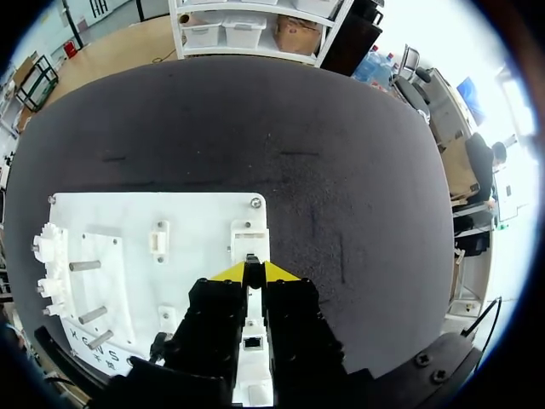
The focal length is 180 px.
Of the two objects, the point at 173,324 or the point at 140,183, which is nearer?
the point at 173,324

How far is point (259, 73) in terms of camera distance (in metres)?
0.210

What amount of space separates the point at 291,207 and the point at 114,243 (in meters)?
0.179

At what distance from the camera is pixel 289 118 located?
198 mm

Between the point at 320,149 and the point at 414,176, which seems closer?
the point at 320,149

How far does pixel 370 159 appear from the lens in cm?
20.7

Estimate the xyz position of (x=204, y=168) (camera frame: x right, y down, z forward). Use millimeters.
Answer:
(-56, -30, 168)

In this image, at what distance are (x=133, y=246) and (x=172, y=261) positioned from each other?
0.141 ft

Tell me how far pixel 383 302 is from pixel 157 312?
0.263m

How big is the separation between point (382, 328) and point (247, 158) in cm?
28.7

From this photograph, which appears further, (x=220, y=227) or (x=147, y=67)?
(x=147, y=67)

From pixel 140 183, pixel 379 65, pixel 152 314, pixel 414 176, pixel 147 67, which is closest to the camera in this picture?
pixel 152 314

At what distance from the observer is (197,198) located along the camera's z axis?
0.153 meters

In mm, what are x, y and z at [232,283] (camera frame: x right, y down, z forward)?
(-15, 42, 82)

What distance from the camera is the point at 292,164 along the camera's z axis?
0.184 metres

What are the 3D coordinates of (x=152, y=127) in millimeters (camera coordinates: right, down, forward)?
(-126, -82, 168)

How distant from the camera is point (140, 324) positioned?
113 mm

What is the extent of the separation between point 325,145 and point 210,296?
193mm

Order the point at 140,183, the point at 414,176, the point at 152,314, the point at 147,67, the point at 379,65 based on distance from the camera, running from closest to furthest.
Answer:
the point at 152,314, the point at 140,183, the point at 147,67, the point at 414,176, the point at 379,65

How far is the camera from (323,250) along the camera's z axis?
0.555 feet

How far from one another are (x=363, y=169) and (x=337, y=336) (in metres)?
0.207

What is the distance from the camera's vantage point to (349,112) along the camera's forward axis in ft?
0.727

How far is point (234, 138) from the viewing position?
0.180m
